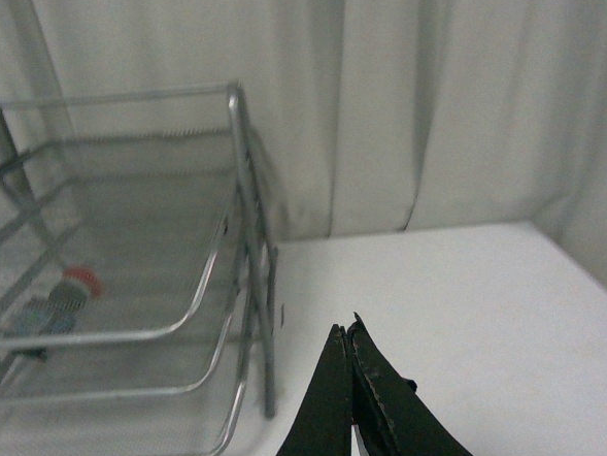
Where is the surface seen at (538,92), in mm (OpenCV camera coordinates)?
(292, -169, 517)

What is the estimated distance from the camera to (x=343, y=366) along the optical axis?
8.0 centimetres

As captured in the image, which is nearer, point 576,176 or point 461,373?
point 461,373

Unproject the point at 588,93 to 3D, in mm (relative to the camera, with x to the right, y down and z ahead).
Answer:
(358, -169, 522)

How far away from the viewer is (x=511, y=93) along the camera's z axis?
51.7 cm

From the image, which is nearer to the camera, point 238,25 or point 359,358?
point 359,358

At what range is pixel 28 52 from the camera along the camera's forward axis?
0.446 meters

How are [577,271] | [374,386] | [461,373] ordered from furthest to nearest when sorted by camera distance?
[577,271], [461,373], [374,386]

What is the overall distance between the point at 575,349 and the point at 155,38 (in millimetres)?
552

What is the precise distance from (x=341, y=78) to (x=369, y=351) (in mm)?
456

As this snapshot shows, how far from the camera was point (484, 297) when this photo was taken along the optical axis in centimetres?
49.2

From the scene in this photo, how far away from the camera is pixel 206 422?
0.359 metres

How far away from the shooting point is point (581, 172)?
1.856ft

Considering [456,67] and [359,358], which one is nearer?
[359,358]

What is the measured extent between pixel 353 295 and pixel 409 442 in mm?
448

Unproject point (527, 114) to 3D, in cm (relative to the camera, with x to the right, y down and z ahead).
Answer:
(28.6, -14.6, 53.2)

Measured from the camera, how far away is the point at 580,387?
0.377 metres

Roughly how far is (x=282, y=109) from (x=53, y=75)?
0.870ft

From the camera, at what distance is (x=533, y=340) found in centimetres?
43.0

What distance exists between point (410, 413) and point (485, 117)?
1.754 feet

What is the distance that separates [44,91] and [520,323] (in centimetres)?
60.1

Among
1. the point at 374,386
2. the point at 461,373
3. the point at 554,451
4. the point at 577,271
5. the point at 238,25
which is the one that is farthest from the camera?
the point at 577,271

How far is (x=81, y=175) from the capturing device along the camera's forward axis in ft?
1.710
